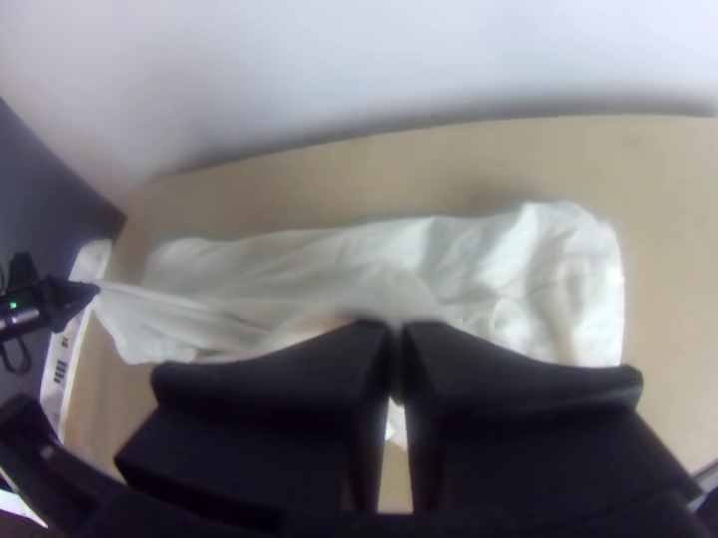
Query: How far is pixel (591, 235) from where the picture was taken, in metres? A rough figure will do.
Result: That's 0.20 m.
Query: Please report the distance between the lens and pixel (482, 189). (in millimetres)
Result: Looks like 290 mm.
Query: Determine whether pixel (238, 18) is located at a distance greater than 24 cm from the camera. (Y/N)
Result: Y
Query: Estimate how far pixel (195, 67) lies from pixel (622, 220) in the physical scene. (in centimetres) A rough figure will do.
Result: Approximately 62 cm.
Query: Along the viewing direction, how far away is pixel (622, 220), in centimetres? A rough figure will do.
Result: 21 cm.
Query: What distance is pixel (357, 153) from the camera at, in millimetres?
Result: Approximately 385 mm.
